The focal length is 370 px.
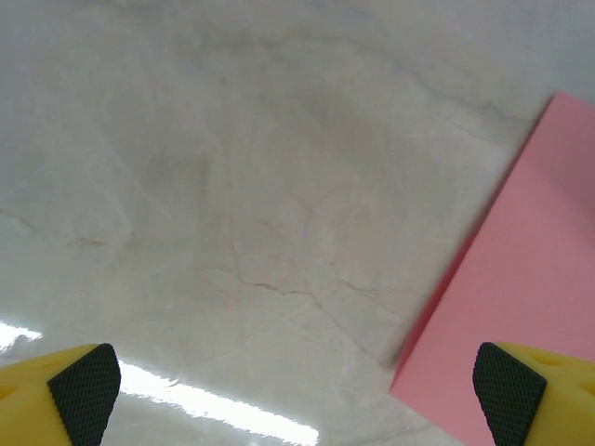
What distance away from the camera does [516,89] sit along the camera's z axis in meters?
0.20

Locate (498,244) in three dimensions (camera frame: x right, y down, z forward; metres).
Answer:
(0.117, 0.012, 0.206)

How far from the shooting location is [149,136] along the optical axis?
143mm

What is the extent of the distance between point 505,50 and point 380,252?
5.03 inches

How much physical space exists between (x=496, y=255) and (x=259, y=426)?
0.16 metres

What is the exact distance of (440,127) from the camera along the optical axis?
18.5cm

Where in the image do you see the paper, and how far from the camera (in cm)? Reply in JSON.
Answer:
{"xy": [521, 307], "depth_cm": 21.6}

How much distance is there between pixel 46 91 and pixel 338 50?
0.390 ft

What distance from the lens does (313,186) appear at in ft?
0.55

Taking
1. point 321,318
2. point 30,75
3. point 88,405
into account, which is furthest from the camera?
point 321,318

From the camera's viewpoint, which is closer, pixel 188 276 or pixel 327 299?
pixel 188 276

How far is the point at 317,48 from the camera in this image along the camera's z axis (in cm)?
16.1

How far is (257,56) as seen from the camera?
15.3cm

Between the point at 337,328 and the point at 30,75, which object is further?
the point at 337,328

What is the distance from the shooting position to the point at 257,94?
0.507ft

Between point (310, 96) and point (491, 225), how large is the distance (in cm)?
12.4

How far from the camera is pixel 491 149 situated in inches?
7.74

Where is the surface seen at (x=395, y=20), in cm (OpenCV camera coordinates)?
(4.9, -9.6, 17.1)
